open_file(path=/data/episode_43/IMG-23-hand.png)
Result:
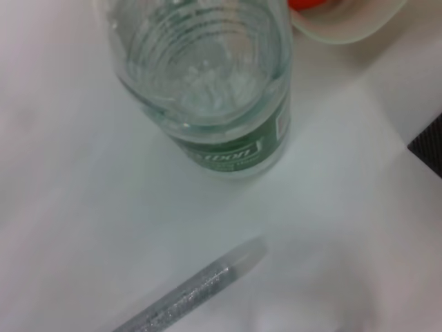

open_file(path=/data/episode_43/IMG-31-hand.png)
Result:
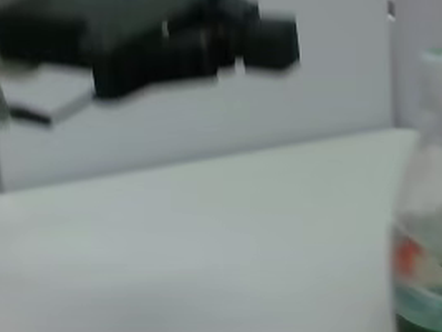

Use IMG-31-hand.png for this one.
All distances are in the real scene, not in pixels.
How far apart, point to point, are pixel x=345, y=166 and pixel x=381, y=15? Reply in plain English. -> Best guess: 0.18 meters.
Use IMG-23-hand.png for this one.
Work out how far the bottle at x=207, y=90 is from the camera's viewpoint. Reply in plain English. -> 0.13 meters from the camera.
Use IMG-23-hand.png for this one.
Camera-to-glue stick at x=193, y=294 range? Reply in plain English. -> The depth is 0.21 meters.
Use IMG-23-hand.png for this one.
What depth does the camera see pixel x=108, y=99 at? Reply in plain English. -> Looks like 0.25 meters.
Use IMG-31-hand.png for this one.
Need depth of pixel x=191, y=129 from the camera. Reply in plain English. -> Roughly 0.93 meters.
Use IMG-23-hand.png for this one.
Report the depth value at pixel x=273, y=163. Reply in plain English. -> That's 0.23 meters.
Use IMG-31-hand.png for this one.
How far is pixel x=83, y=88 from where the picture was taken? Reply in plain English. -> The camera is 0.89 meters from pixel x=83, y=88.
